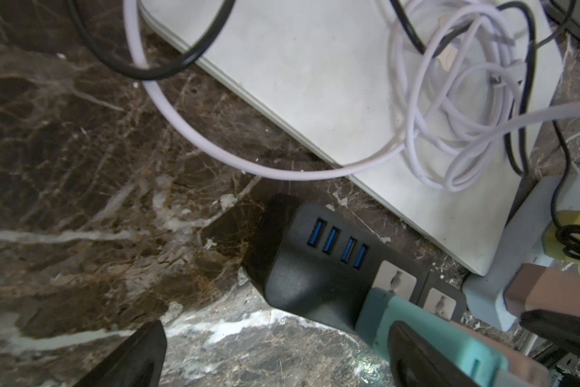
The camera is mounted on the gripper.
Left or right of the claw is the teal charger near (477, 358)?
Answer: I'd say right.
